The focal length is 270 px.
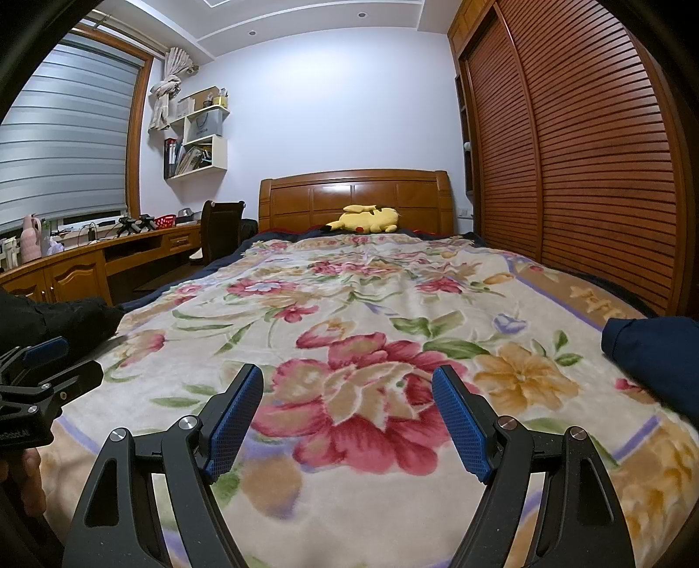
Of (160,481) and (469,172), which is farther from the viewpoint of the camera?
(469,172)

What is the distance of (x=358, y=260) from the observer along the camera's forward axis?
1.059 m

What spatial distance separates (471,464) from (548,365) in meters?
0.325

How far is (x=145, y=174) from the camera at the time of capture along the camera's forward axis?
4.999 ft

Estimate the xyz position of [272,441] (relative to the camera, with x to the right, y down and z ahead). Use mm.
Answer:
(-75, 134, 236)

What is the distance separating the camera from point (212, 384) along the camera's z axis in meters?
0.301

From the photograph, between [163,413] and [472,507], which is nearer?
[472,507]

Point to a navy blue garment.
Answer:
(655, 354)

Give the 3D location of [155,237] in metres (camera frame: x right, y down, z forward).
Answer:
(-1.182, -0.389, 1.347)

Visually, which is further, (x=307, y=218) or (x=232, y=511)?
(x=307, y=218)

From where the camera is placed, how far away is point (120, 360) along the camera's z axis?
1.100ft

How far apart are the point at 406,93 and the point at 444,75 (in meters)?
0.410

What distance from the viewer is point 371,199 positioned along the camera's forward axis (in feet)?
6.084

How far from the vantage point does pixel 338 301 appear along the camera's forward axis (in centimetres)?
60.3

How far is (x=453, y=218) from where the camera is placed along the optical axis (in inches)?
73.24

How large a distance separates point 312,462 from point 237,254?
4.575ft

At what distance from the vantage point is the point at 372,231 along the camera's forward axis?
1699mm

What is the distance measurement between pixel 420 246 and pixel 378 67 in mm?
1672
